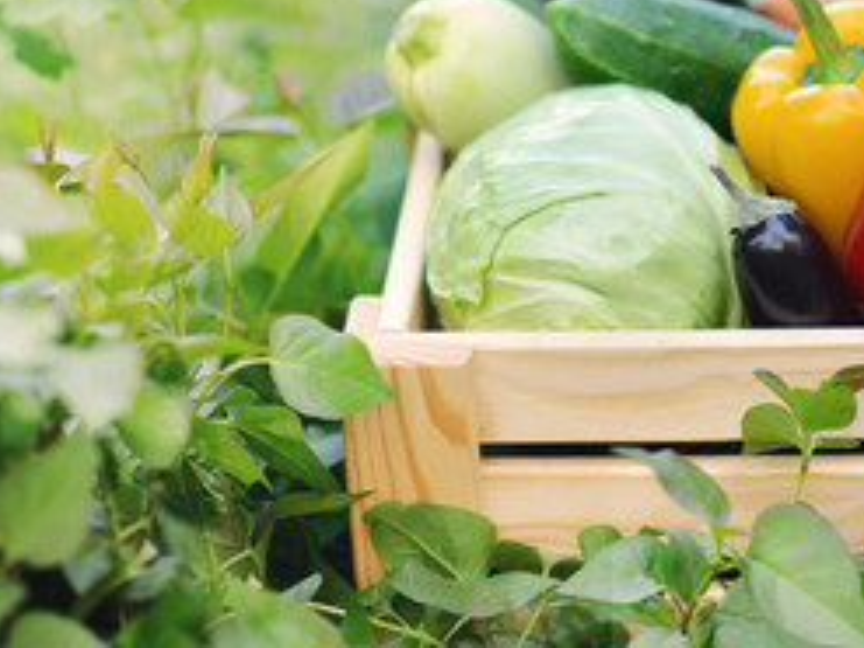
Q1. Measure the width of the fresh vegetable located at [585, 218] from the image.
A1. 146 mm.

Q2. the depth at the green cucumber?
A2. 1168 mm.

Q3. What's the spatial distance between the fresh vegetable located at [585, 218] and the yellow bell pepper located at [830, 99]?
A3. 132 mm.

